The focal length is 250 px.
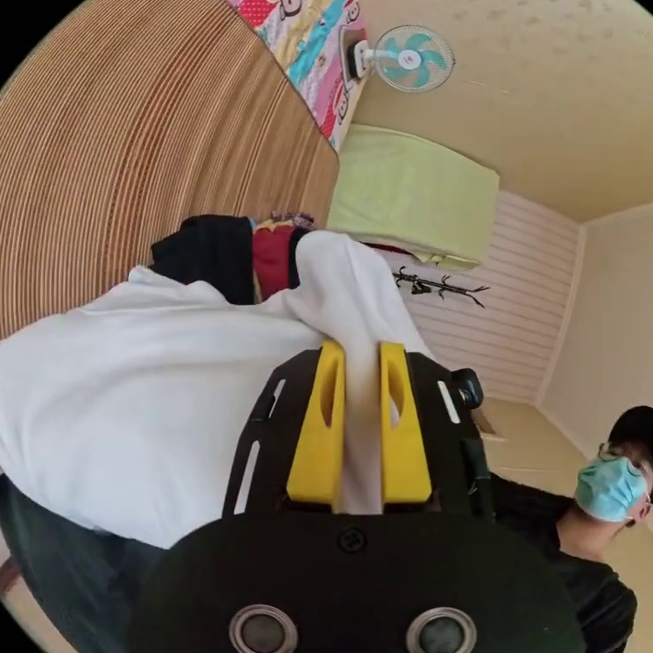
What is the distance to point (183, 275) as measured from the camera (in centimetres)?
43.5

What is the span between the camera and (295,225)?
2.625ft

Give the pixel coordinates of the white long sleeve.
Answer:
[142,393]

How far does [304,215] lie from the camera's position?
0.906 m

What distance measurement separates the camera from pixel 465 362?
2.127m

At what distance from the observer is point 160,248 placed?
393 mm

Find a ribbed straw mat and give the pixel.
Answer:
[106, 145]

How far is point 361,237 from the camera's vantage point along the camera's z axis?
1862 mm
